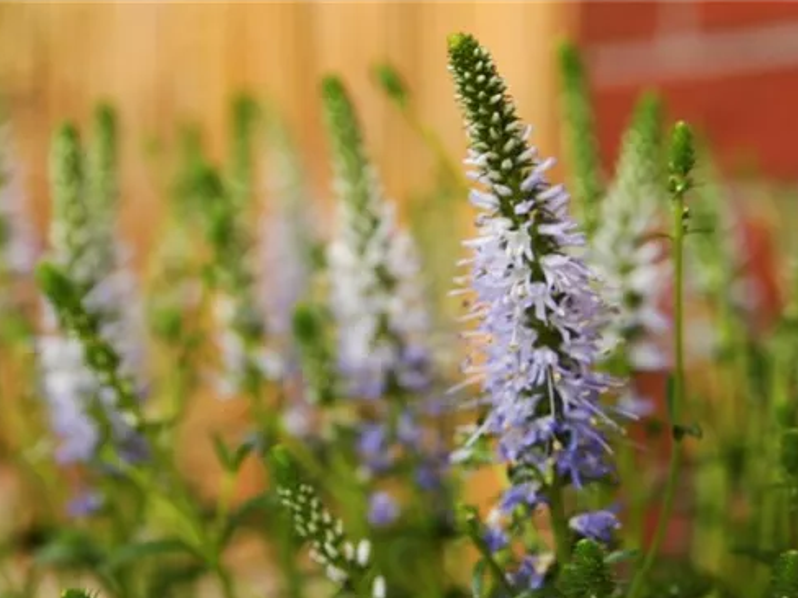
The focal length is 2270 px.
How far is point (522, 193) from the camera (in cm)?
45.8
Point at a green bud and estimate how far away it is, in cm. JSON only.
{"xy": [579, 133], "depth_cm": 58.2}
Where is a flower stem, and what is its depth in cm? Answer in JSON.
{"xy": [672, 409], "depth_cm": 50.2}
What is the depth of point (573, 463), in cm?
48.0
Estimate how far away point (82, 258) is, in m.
0.639
